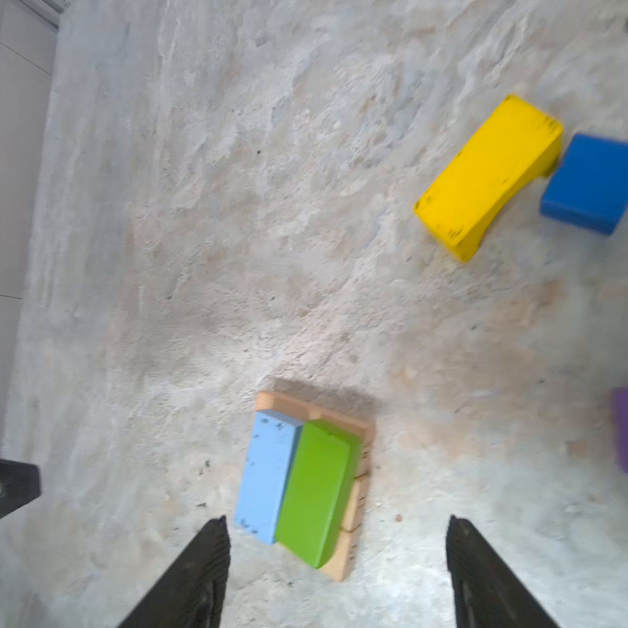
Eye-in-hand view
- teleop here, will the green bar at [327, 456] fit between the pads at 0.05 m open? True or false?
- True
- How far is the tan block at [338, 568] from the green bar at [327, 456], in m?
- Close to 0.056 m.
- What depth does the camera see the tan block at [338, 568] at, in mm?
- Roughly 181 mm.
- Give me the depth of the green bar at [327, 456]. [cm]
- 17.3 cm, roughly.
